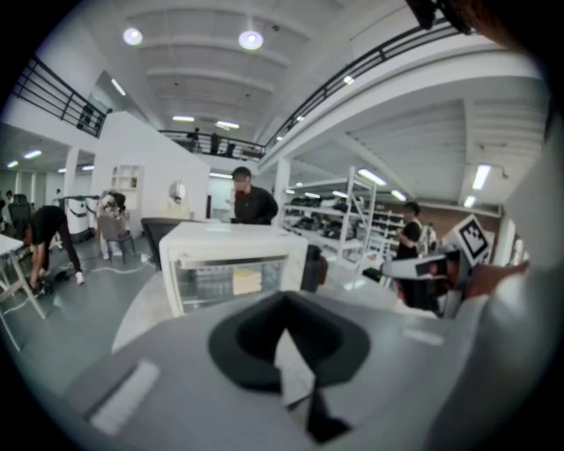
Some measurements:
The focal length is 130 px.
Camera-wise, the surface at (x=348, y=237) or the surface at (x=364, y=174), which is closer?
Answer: The surface at (x=348, y=237)
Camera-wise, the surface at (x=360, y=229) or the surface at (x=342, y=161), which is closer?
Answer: The surface at (x=342, y=161)
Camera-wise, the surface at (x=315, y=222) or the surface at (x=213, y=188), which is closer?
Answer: The surface at (x=315, y=222)
